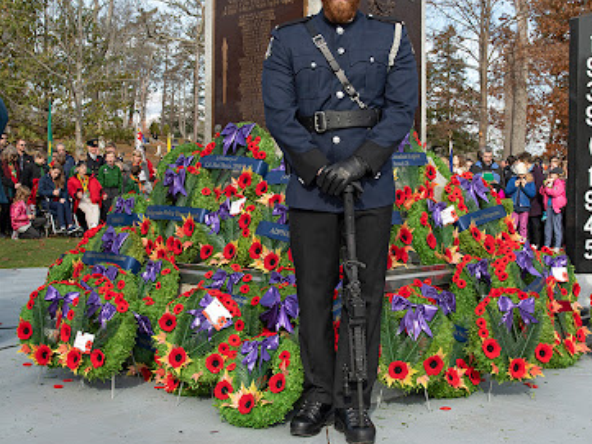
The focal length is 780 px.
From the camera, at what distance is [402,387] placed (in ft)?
13.1

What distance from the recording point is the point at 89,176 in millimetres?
16698

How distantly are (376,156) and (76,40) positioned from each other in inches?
1153

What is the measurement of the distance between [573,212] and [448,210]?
2.20 metres

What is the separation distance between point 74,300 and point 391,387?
1.79m

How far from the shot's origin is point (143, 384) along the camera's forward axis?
15.1 feet

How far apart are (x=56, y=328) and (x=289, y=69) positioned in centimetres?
211

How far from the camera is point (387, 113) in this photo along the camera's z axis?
3.60 metres

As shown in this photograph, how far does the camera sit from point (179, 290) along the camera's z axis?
15.7ft

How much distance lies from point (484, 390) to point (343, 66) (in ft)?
6.70

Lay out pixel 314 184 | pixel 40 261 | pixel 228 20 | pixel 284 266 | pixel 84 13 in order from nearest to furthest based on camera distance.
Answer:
1. pixel 314 184
2. pixel 284 266
3. pixel 228 20
4. pixel 40 261
5. pixel 84 13

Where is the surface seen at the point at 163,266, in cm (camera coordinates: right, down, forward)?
(-80, 26, 475)

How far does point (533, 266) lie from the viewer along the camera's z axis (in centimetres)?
491

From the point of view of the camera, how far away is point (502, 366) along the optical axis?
162 inches

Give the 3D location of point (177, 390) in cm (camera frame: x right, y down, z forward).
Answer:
(-65, 93, 441)

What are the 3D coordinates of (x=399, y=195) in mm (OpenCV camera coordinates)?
(644, -164, 4845)

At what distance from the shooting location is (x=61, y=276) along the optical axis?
516 cm

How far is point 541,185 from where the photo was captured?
15410 millimetres

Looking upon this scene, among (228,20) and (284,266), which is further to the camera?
(228,20)

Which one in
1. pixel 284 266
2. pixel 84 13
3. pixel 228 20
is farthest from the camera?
pixel 84 13

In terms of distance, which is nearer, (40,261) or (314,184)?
(314,184)

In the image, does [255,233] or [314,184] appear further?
[255,233]

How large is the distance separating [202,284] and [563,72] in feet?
93.2
